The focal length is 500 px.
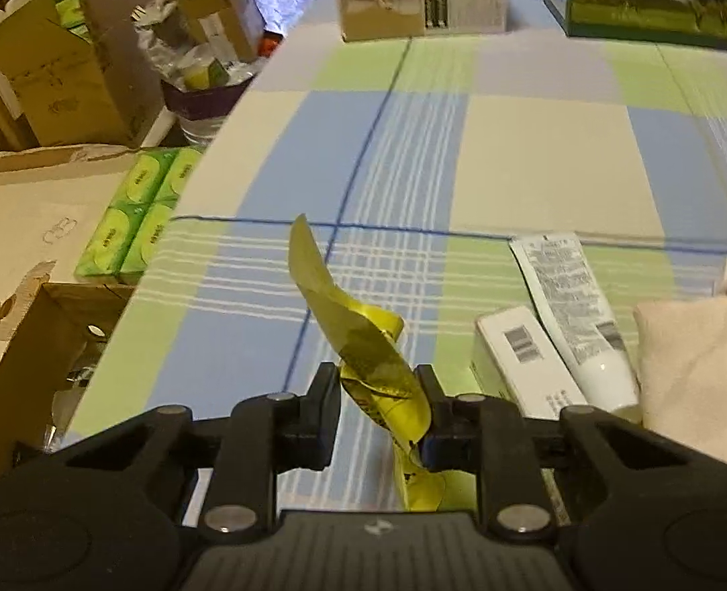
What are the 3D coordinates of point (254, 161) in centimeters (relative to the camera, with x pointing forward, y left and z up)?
(38.0, 8.6, 10.5)

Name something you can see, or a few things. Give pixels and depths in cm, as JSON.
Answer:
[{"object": "yellow packet", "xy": [372, 357], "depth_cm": 12.1}]

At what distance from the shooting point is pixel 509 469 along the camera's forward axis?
0.075 meters

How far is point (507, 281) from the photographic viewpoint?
282 mm

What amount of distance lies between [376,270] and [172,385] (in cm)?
13.6

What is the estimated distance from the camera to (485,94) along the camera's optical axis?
409 millimetres

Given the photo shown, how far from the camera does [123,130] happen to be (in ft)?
3.147

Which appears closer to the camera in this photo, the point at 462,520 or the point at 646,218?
the point at 462,520

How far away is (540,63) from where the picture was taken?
43.9cm

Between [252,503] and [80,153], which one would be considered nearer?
[252,503]

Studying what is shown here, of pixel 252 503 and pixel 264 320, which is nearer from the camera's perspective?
pixel 252 503

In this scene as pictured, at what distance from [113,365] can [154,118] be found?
38.40 inches

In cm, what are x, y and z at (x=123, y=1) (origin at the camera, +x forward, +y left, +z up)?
(88.0, 54.2, 63.9)

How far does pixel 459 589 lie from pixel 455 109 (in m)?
0.402

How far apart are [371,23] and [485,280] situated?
0.347 meters

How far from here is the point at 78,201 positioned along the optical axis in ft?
2.786

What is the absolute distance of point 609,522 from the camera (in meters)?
0.057

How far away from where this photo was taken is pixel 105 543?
53 millimetres
